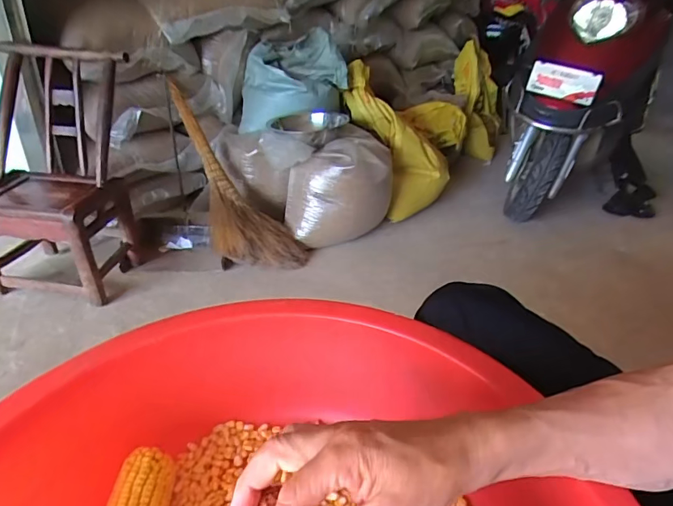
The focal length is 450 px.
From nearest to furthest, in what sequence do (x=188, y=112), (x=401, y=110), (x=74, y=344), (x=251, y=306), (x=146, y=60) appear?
(x=251, y=306) → (x=74, y=344) → (x=146, y=60) → (x=188, y=112) → (x=401, y=110)

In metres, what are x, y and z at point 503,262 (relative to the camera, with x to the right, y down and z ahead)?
(0.577, 0.034, 1.544)

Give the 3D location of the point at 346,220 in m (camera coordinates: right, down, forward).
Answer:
(0.034, -0.111, 1.555)

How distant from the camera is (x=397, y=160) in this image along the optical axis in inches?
71.49

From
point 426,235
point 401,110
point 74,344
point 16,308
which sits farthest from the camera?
point 401,110

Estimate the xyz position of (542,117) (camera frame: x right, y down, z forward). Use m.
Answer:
(0.738, -0.485, 1.601)

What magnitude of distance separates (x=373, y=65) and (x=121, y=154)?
1130 mm

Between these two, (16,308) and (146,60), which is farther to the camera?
(146,60)

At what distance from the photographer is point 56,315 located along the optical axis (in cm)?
124.8

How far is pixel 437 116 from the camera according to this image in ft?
7.553

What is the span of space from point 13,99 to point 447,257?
4.661ft

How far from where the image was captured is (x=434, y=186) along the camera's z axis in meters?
1.883

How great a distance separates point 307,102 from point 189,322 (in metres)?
1.405

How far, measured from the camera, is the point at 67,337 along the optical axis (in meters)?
1.147

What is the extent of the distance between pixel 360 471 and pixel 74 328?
115.3 cm

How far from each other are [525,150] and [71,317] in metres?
1.698

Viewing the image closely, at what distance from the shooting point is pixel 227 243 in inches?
56.08

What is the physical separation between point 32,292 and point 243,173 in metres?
0.762

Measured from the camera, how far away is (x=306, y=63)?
1.765m

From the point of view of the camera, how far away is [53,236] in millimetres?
1176

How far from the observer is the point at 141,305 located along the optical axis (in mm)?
1246

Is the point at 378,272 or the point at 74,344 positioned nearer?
the point at 74,344

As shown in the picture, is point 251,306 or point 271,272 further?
point 271,272
